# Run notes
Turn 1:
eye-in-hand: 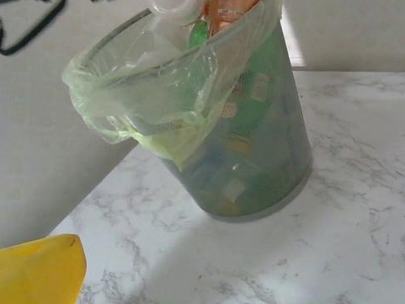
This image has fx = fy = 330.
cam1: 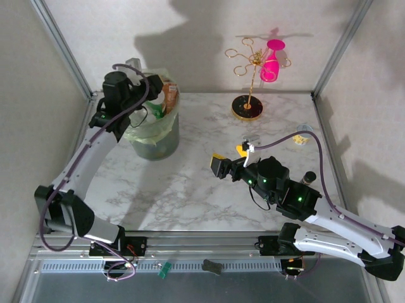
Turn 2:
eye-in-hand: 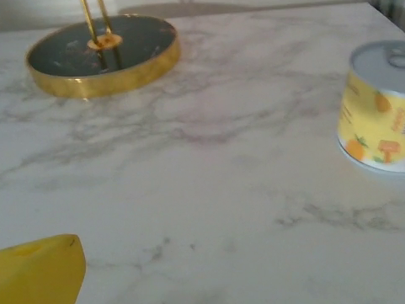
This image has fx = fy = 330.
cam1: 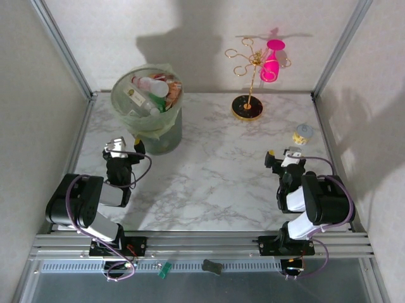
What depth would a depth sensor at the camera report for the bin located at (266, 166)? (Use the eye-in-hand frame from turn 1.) 43.1 cm
